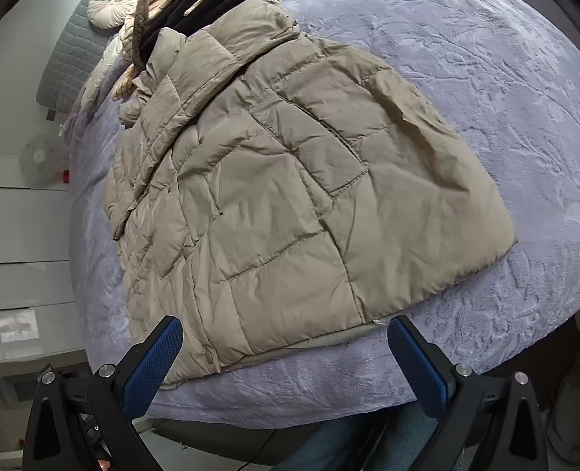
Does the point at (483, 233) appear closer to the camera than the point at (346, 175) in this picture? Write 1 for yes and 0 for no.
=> 1
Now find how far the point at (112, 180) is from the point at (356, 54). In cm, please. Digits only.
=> 51.0
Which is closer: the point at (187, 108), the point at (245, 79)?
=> point at (245, 79)
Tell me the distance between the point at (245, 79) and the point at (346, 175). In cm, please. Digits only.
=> 17.7
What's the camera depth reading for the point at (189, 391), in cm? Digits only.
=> 27.1
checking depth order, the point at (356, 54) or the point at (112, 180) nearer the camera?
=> point at (356, 54)
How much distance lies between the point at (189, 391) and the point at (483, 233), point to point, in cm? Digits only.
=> 37.0
